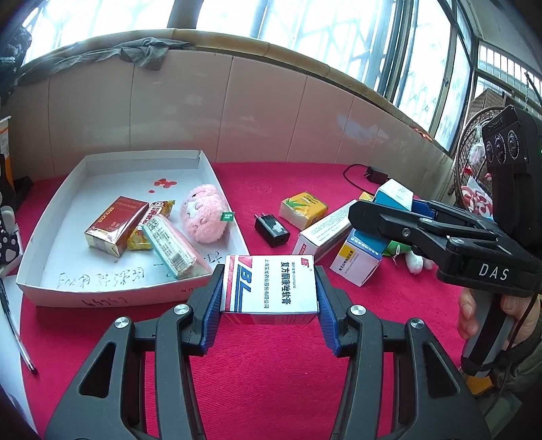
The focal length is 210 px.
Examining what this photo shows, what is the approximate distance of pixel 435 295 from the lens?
0.247m

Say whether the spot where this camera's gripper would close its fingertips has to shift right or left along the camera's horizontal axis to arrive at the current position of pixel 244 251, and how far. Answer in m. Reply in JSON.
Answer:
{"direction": "left", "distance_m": 0.023}

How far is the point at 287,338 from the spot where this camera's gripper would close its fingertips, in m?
0.087

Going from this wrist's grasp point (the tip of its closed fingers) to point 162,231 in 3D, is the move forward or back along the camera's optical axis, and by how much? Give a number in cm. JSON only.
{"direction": "forward", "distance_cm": 4.4}

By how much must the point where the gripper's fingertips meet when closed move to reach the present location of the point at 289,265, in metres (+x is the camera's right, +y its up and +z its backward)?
(0.011, 0.012, 0.022)

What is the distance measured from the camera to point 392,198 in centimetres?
11.4

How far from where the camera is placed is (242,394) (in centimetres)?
12.0

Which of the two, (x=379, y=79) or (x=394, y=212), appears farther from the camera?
(x=379, y=79)

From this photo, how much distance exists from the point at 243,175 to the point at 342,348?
15.96 inches

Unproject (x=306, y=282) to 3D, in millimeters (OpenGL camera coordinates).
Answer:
(19, -31, -102)

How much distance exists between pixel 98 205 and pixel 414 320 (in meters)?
0.371

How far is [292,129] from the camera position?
508mm

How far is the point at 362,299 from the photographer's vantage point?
0.228m

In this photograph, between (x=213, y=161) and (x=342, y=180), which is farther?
(x=342, y=180)

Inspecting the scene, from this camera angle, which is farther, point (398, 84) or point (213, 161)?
point (398, 84)

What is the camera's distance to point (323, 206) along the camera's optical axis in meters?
0.340

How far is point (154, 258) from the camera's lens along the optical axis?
0.672ft

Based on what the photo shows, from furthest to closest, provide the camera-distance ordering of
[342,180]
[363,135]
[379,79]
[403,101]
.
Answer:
1. [403,101]
2. [379,79]
3. [363,135]
4. [342,180]

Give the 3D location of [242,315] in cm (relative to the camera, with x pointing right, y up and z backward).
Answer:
(-1.3, -4.6, -9.4)

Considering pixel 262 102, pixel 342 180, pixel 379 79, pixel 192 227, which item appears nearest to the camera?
pixel 192 227

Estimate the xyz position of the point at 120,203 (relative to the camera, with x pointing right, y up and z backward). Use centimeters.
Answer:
(-19.6, 2.5, -22.5)

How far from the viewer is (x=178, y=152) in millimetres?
371

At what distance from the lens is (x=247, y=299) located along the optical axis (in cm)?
9.7

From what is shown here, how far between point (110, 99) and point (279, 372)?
48.5 centimetres

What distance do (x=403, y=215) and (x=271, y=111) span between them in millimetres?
440

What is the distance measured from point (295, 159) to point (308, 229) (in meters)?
0.375

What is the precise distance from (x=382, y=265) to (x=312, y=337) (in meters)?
0.180
